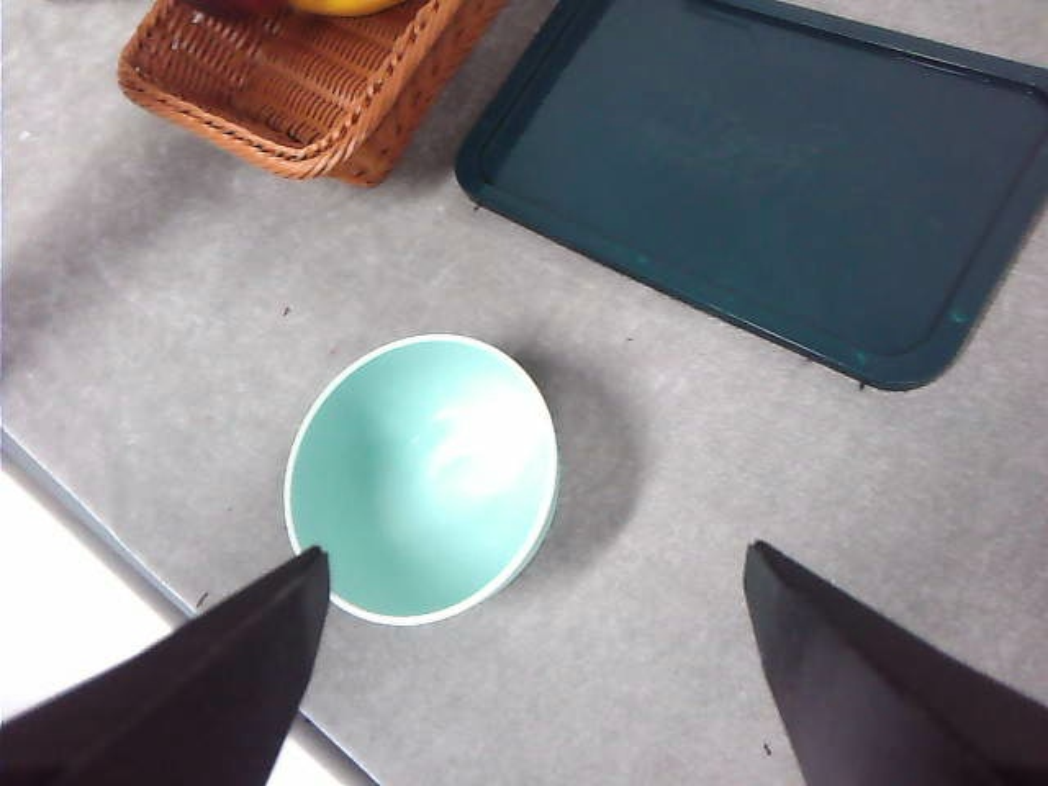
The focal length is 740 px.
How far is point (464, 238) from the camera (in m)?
0.400
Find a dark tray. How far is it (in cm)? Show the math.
Location: (762, 182)
Opposite edges: (535, 36), (1018, 255)
Span in pixels = sqrt((1018 - 535)^2 + (255 - 36)^2) = 530 px
Actual span ≈ 27.4 cm
Distance from the camera = focal length * actual span / span in pixels = 740 * 27.4 / 530 = 38.3 cm
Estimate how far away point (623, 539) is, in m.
0.323
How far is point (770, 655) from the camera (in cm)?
11.1
